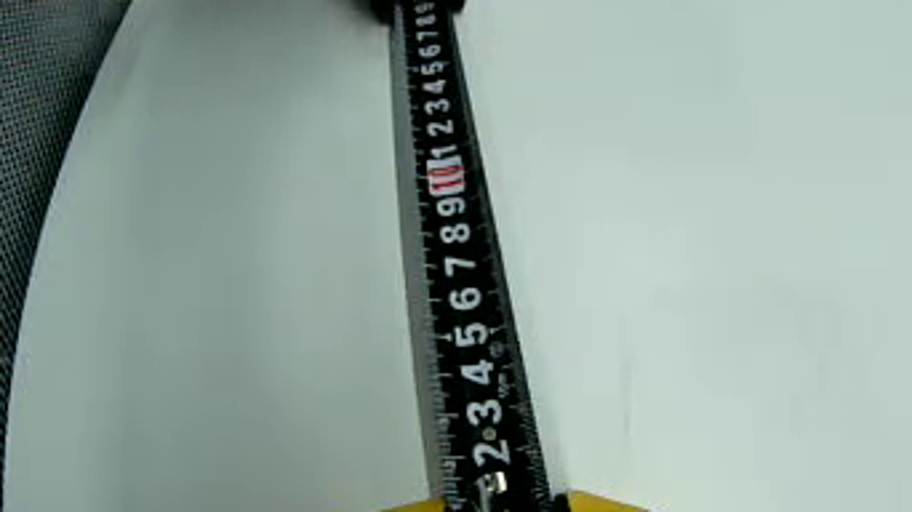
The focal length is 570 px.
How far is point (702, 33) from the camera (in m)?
0.217
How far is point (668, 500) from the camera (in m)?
0.126
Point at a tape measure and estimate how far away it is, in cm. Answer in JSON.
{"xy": [494, 489], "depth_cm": 11.7}
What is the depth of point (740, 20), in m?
0.222
